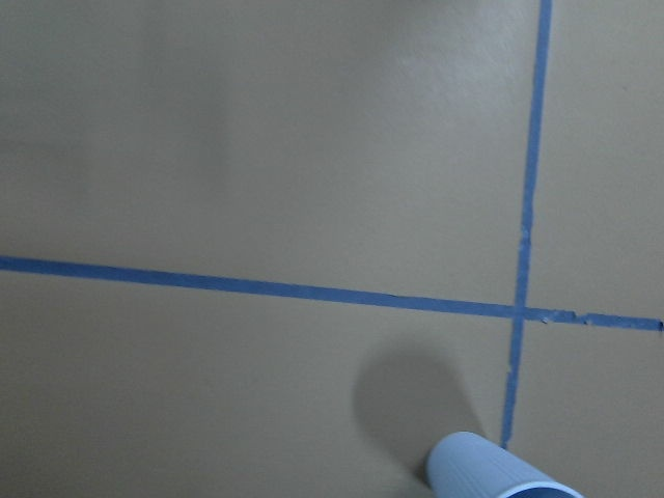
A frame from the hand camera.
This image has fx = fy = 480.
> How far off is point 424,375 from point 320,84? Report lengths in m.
around 0.231 m
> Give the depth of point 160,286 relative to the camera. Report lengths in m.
around 0.341 m
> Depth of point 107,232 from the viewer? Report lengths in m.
around 0.335 m
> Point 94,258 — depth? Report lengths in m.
around 0.334 m
